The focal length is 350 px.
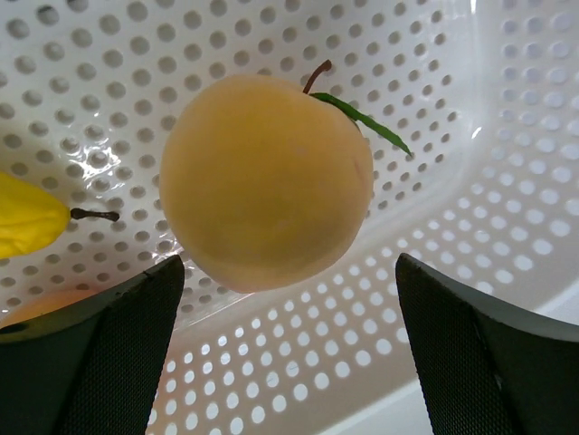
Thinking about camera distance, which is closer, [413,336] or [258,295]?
[413,336]

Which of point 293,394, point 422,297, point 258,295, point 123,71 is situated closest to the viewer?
point 422,297

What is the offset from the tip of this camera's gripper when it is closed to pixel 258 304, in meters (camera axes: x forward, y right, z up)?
(0.063, -0.019, -0.032)

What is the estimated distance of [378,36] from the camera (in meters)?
0.166

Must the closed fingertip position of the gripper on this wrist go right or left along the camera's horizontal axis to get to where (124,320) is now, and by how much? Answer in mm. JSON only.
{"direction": "left", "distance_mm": 45}

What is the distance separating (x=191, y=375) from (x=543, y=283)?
0.612ft

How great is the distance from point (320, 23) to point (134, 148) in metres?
0.100

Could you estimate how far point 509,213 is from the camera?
0.190 metres

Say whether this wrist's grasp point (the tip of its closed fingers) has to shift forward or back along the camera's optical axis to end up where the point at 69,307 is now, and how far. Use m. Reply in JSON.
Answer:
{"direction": "back", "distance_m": 0.058}

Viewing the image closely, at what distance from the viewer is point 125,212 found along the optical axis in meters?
0.170

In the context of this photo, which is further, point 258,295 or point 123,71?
point 258,295

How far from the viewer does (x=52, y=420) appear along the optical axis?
0.071 m

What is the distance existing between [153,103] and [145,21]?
0.102ft

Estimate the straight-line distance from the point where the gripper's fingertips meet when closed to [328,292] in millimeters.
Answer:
64

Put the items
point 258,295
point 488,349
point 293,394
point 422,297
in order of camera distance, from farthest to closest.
point 258,295 → point 293,394 → point 422,297 → point 488,349

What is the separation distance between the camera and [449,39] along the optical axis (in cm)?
17.5

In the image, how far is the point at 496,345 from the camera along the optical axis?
77 millimetres

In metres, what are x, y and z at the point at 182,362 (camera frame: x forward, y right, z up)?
(0.203, -0.064, -0.082)

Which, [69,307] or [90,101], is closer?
[69,307]

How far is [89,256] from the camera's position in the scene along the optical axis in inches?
6.92

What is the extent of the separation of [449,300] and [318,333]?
103mm

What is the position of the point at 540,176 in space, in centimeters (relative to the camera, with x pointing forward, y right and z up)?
(18.1, 12.8, 2.3)

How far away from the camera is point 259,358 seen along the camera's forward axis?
0.626ft

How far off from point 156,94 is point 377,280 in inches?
5.75

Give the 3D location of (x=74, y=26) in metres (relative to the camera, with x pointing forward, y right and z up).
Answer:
(0.131, -0.081, 0.072)

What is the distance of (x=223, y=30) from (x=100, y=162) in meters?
0.078

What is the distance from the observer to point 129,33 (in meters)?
0.137
